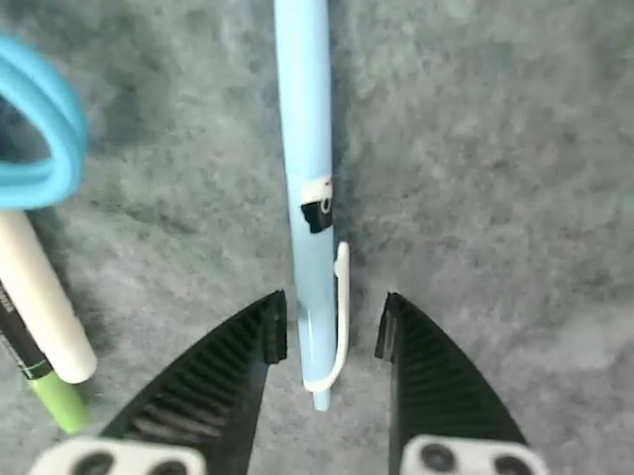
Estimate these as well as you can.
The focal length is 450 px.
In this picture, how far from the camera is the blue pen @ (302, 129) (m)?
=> 0.11 m
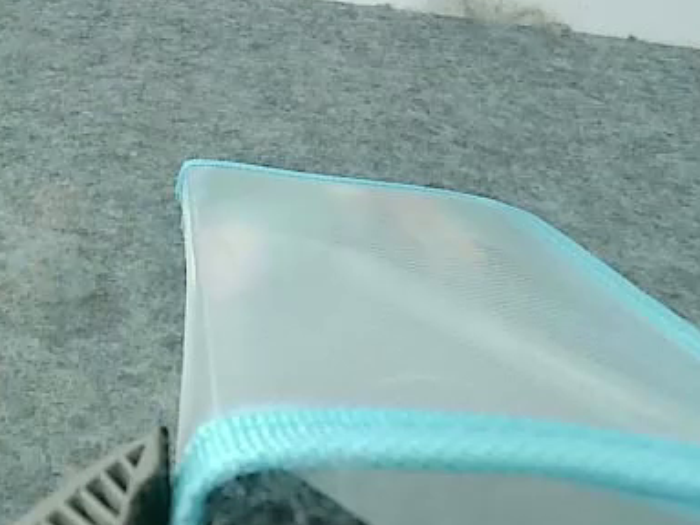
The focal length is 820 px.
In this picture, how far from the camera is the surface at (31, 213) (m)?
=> 0.32 m
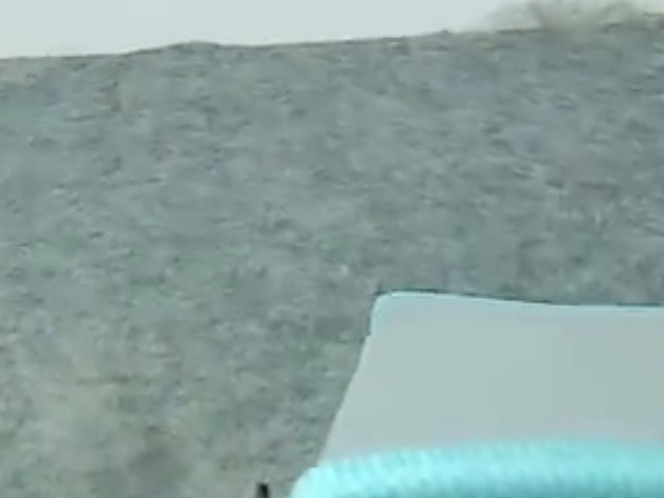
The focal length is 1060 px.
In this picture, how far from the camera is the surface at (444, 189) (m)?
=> 0.41 m
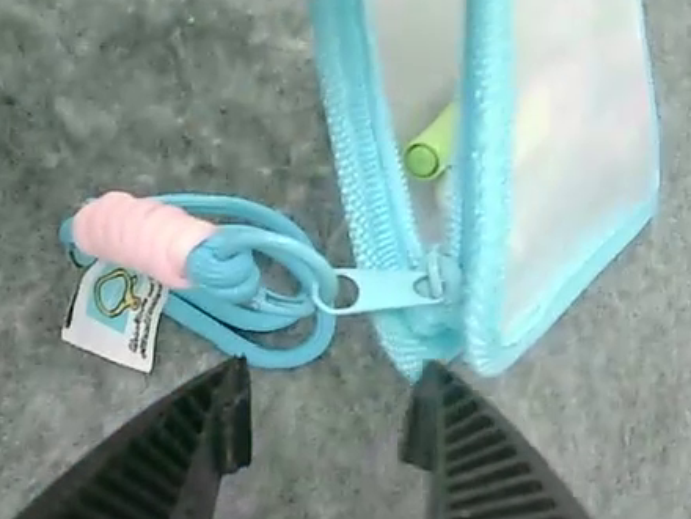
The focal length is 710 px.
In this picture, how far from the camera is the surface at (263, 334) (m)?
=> 0.22 m
